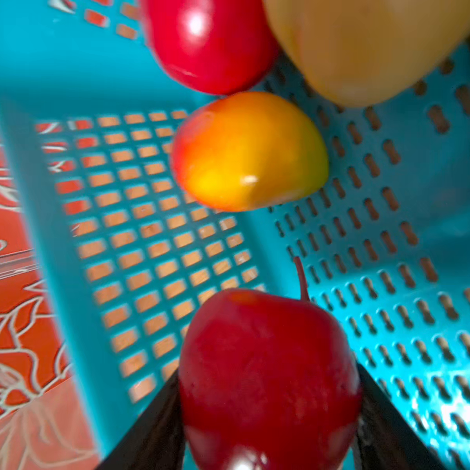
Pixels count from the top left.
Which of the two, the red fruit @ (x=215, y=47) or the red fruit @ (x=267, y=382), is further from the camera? the red fruit @ (x=215, y=47)
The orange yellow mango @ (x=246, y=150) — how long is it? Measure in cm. 7.3 cm
